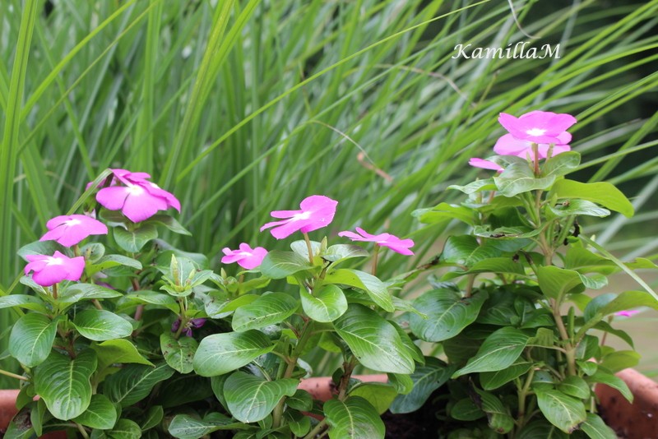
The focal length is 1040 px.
From the image, estimate how long the pink periwinkle flower located at (136,196) really is. Answer: 0.048 metres.
Width of the plant stem located at (290,368) please. Answer: 0.005 metres.
